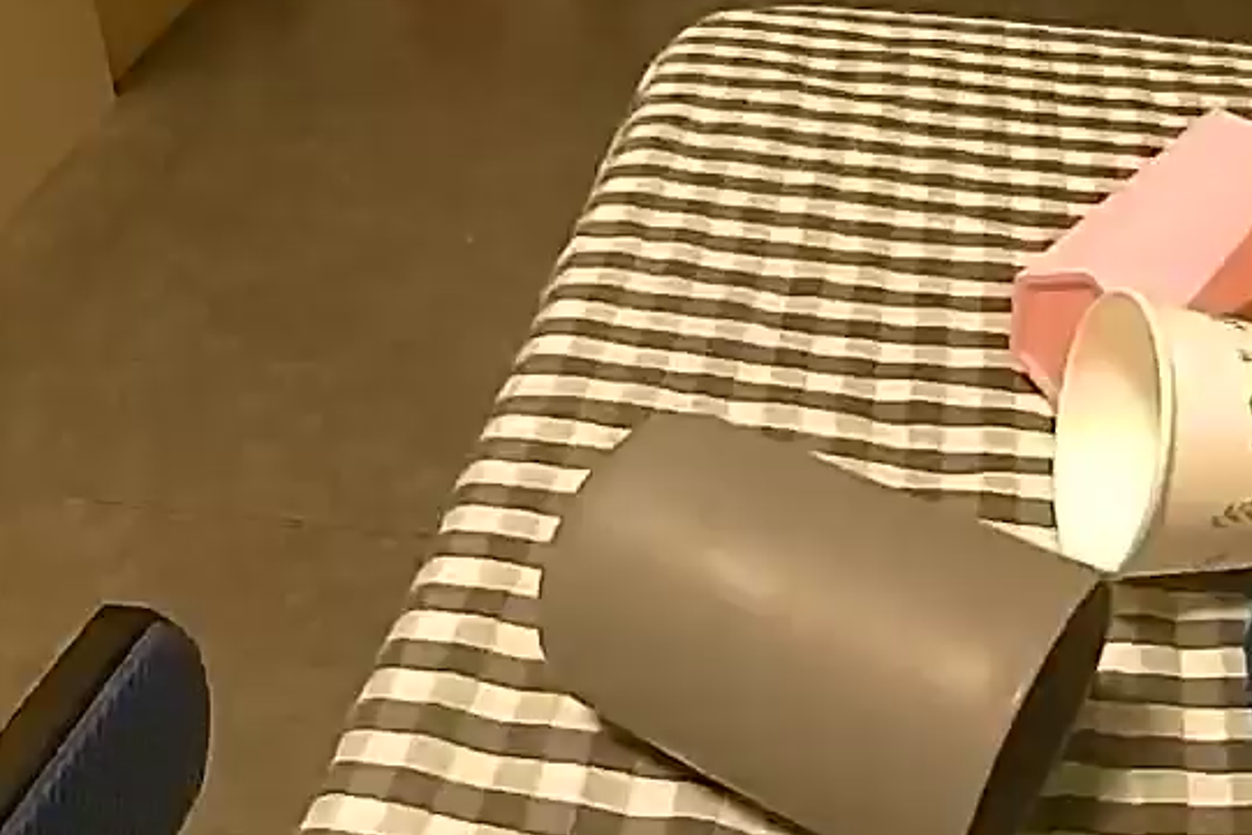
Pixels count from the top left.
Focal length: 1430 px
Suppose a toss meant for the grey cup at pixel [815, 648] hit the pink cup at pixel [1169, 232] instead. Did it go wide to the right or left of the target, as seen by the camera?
Right
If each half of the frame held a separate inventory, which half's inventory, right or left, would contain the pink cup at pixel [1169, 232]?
Right
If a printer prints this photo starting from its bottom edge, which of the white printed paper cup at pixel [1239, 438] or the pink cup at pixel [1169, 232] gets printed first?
The white printed paper cup
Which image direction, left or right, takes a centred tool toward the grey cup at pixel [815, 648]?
Right
